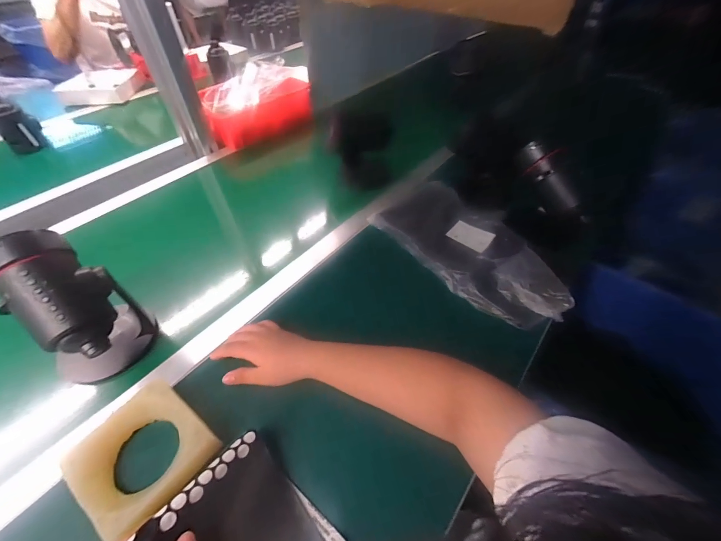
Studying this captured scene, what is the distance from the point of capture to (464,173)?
76.9cm

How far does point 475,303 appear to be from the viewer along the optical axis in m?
0.472

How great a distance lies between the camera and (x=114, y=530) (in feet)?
0.921

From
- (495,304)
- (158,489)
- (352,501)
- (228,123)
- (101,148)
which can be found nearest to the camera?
(158,489)

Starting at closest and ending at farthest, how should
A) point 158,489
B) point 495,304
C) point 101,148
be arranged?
point 158,489 → point 495,304 → point 101,148

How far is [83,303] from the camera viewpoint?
14.45 inches

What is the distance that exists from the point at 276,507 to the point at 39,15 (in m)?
1.920

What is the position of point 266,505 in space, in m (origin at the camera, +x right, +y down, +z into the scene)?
(-0.093, 0.233, 0.307)

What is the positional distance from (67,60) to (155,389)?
1553 millimetres

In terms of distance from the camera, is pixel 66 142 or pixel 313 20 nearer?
pixel 313 20

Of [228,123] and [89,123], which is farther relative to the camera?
[89,123]

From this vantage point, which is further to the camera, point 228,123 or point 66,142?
point 66,142

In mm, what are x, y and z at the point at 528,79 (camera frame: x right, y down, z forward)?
(384, -435, 706)

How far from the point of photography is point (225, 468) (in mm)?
309

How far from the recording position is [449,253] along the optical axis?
1.699 feet

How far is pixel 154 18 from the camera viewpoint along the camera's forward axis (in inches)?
23.55

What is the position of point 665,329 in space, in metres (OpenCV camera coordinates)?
(0.569, 0.111, 0.576)

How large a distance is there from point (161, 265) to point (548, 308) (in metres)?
1.074

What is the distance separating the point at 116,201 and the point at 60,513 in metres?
0.582

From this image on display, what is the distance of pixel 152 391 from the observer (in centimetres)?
36.9

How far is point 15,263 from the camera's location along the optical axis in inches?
13.60

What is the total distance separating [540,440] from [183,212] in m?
1.091

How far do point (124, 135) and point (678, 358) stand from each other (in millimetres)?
1964
